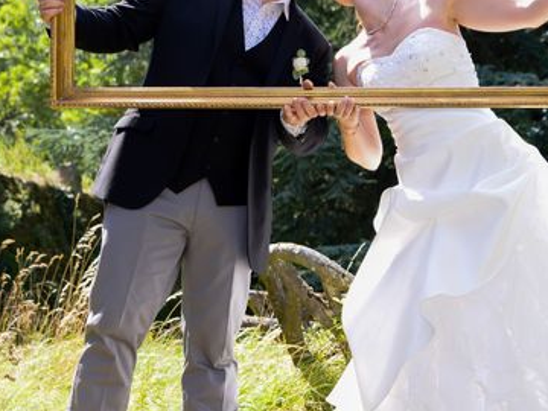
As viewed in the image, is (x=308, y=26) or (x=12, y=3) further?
(x=12, y=3)

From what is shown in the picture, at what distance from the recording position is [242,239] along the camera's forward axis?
448 cm

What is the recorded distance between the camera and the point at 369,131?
180 inches

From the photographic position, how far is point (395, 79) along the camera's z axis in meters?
4.35

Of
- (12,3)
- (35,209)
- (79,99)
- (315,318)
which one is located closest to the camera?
(79,99)

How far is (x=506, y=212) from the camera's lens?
427 centimetres

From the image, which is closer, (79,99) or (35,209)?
(79,99)

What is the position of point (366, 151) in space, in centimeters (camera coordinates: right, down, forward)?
(33, -20, 454)

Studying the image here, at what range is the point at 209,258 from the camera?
445 centimetres

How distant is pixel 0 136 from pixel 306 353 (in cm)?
856

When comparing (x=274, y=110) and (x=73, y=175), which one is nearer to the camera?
(x=274, y=110)

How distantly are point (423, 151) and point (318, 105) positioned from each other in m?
0.55

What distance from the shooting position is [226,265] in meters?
4.45

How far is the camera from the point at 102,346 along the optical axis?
4.38 meters

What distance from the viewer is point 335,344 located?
6.76m

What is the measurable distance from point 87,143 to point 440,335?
5.78m

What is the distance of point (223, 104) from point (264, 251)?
25.1 inches

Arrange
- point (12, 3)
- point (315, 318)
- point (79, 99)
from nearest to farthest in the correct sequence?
1. point (79, 99)
2. point (315, 318)
3. point (12, 3)

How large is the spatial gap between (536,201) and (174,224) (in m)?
1.27

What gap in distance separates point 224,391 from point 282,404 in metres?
1.92

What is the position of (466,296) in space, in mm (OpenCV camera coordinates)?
(643, 302, 4198)

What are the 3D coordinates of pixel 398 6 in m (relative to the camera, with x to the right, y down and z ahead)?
(0.45, -0.73, 4.57)

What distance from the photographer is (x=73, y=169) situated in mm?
11391
